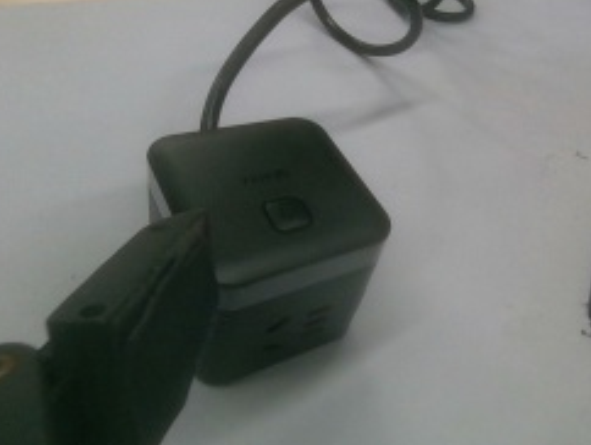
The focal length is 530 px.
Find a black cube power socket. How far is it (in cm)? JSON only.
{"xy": [299, 226], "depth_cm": 14.7}
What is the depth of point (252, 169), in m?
0.159
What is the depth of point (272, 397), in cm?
17.2
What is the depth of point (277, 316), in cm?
15.6
